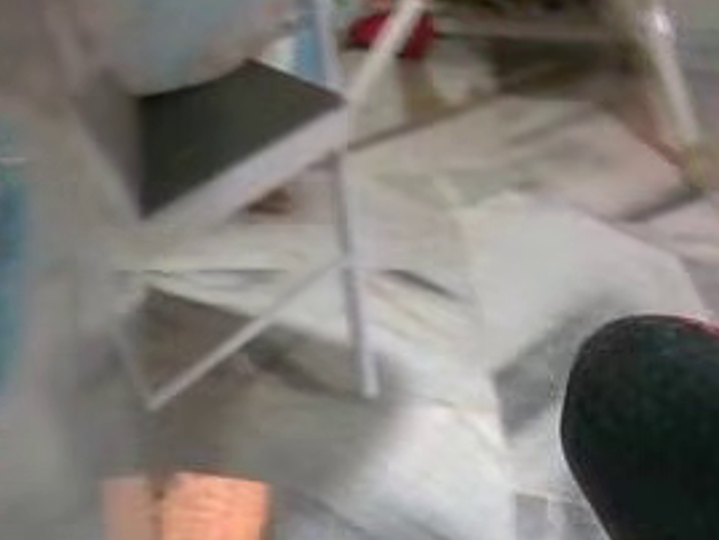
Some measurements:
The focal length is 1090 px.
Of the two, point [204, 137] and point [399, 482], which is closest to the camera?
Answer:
point [204, 137]
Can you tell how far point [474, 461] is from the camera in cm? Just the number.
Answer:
126.5
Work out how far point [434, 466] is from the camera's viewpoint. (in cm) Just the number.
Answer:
124.9
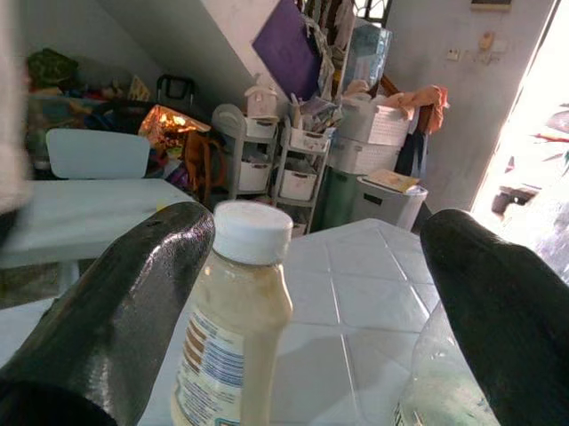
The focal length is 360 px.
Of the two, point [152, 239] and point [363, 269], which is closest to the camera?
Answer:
point [152, 239]
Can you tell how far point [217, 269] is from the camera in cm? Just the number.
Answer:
17.1
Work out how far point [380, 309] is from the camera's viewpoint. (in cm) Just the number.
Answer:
39.5
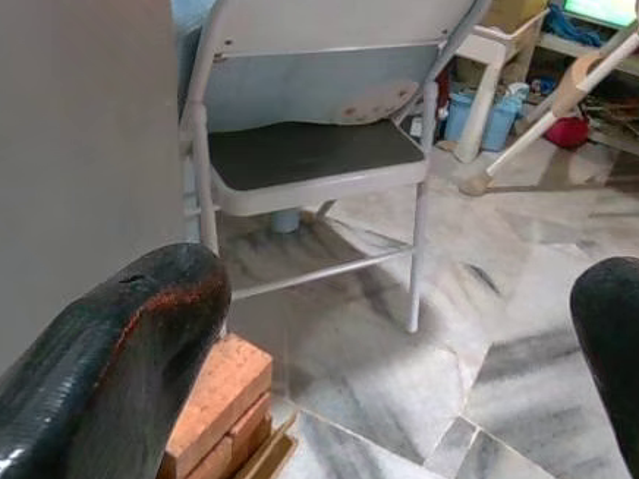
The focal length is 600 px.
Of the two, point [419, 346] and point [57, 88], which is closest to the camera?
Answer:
point [57, 88]
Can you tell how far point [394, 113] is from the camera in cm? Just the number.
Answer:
105.9
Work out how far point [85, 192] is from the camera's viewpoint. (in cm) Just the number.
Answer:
52.3
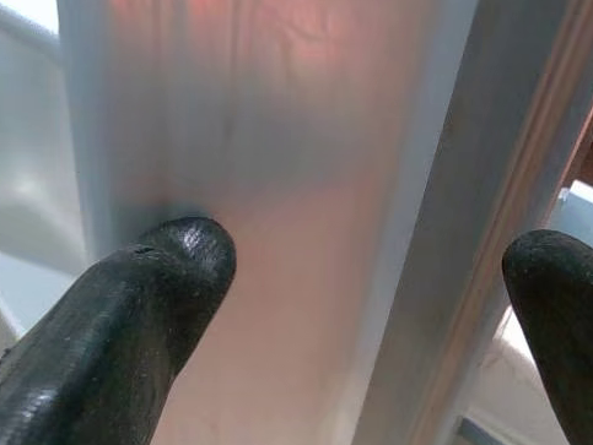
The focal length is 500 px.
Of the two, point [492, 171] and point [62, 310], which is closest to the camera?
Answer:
point [62, 310]
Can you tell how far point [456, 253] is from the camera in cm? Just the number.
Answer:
12.6
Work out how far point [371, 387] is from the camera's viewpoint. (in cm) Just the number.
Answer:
16.1
